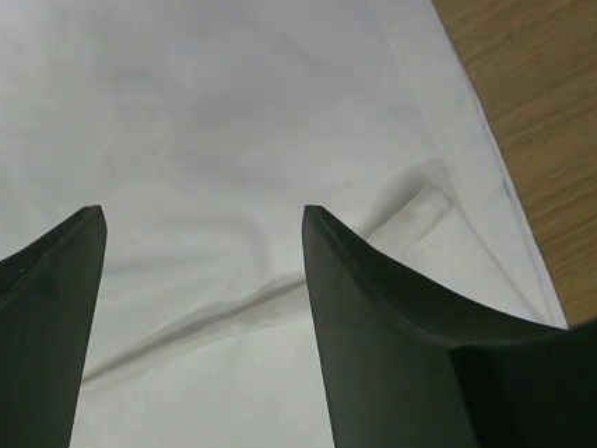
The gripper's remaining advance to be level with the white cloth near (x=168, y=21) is 88 millimetres.
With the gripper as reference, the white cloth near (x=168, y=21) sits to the left.
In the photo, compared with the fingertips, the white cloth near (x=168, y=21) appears higher.
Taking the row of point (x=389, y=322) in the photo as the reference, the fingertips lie above it.
